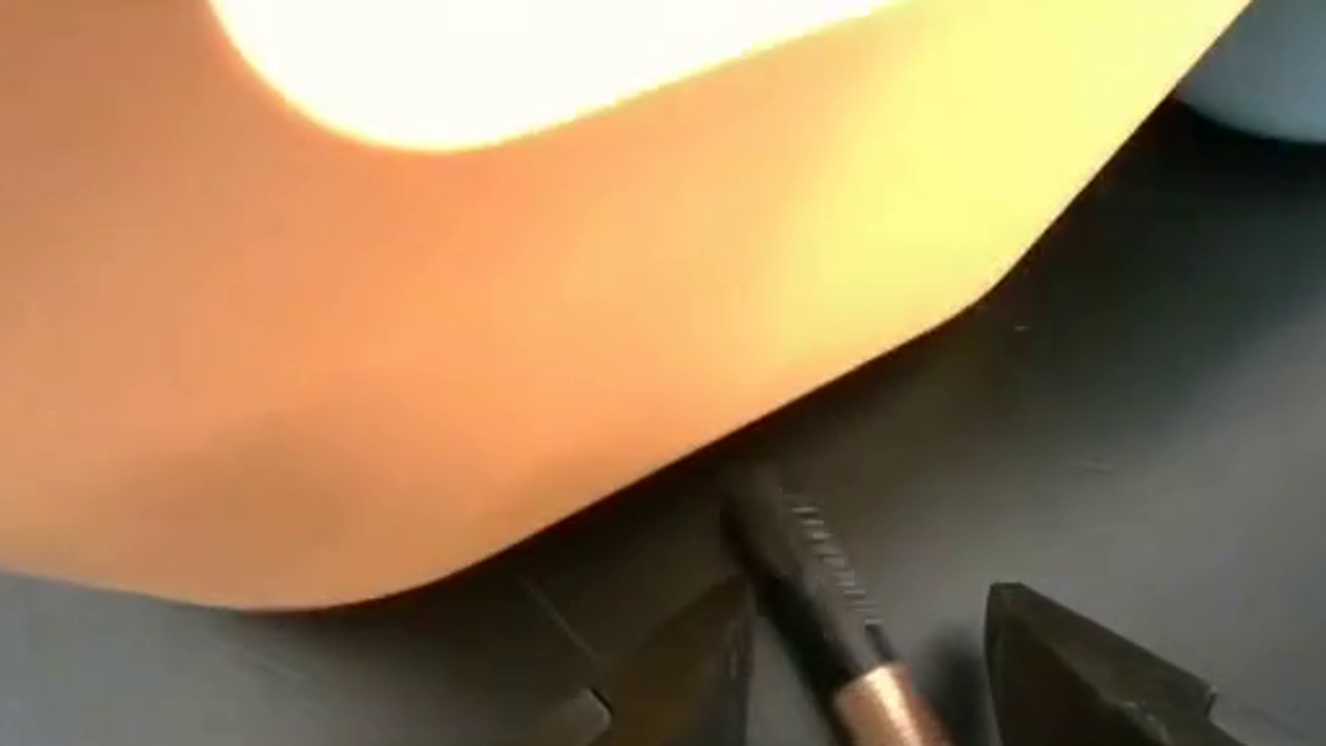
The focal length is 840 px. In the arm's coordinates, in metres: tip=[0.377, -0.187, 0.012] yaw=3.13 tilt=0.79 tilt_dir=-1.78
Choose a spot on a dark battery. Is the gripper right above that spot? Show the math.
Dark battery: pixel (809, 597)
Where the gripper would land: (849, 632)
Offset right in the image ≈ -0.006 m
Offset up in the image ≈ 0.005 m
Image right, in the arm's axes = (cos(yaw), sin(yaw)) = (cos(3.13), sin(3.13)) = (-1.000, 0.012)
Image up, in the arm's axes = (-sin(yaw), cos(yaw)) = (-0.012, -1.000)
Move = offset right · image right + offset up · image up = -0.006 · (-1.000, 0.012) + 0.005 · (-0.012, -1.000) = (0.006, -0.005) m
New position = tip + move = (0.377, -0.187) + (0.006, -0.005) = (0.383, -0.192) m
Distance to move = √(0.006² + (-0.005)²) = 0.008 m
Lined up (within 0.02 m)? 0.008 < 0.02, so yes
